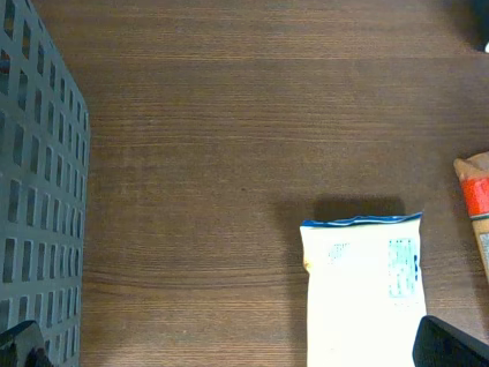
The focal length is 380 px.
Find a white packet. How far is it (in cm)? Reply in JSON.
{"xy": [362, 248], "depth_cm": 38.3}
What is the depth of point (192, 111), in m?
0.445
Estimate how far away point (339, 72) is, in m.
0.452
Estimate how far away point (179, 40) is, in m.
0.461
